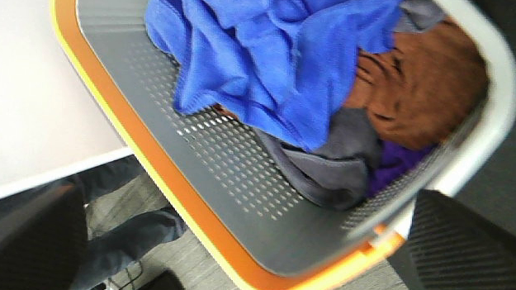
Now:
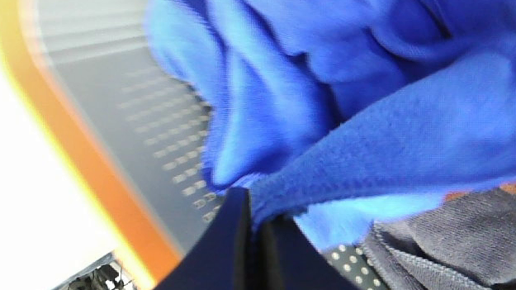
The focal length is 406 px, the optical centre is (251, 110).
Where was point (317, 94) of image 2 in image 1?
[239, 50]
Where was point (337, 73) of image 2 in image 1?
[250, 39]
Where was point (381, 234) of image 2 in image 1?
[281, 143]
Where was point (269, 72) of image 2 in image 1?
[212, 38]
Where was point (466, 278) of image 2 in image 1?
[321, 158]
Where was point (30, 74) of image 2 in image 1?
[75, 35]
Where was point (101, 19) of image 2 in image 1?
[116, 10]
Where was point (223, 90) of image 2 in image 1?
[187, 52]
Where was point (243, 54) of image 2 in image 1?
[198, 27]
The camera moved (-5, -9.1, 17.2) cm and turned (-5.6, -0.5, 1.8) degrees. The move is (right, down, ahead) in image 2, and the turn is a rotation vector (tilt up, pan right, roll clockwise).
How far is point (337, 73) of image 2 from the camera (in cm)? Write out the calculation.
Same point in image 1: (250, 39)
Lens distortion: small
With the camera's turn undone = (250, 39) rotated by (5.6, 0.5, -1.8) degrees = (251, -3)
Disparity in x = 251 - 337 = -86 px
Pixels from centre = 251 - 251 = 0 px
Depth = (focal length · move right - pixels from centre · move ahead) / disparity = (406 · (-5) - 0 · 17.2) / (-86) = (-2030 - 0) / (-86) = -2030 / (-86) = 23.6 cm
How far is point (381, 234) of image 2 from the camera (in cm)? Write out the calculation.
Same point in image 1: (281, 143)
Lens distortion: small
With the camera's turn undone = (281, 143) rotated by (5.6, 0.5, -1.8) degrees = (285, 102)
Disparity in y = 102 - 234 = -132 px
Pixels from centre = 102 - 110 = -8 px
Depth = (focal length · move down - pixels from centre · move ahead) / disparity = (406 · (-9.1) - (-8) · 17.2) / (-132) = (-3694.6 - (-137.6)) / (-132) = -3557 / (-132) = 26.9 cm
